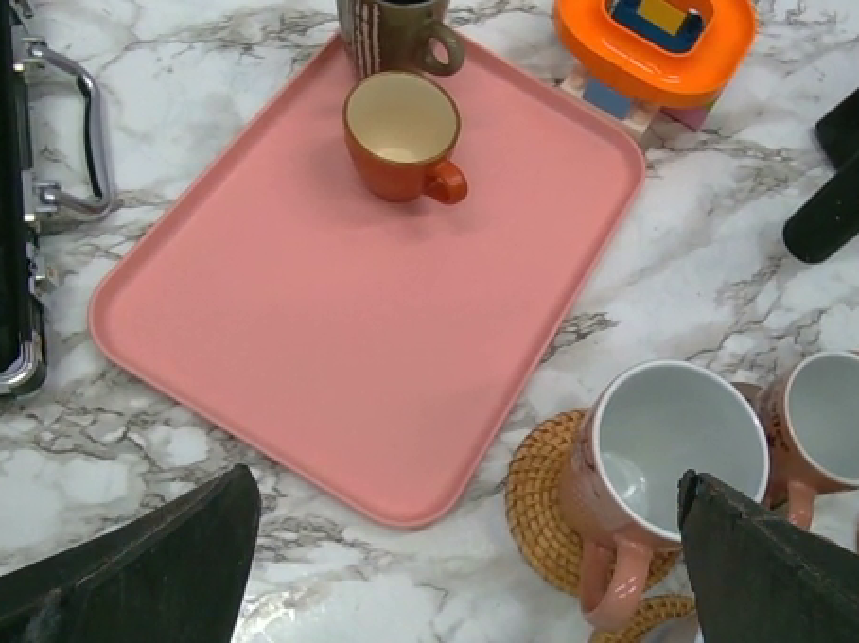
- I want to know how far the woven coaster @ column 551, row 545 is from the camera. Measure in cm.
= 39.8
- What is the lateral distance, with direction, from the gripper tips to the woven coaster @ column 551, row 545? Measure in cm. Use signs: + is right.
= 3.5
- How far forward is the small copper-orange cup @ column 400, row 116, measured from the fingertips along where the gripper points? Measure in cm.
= 30.3
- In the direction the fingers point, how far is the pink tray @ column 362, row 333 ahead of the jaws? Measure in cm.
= 21.6
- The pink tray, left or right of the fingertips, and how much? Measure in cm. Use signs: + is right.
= -7.1
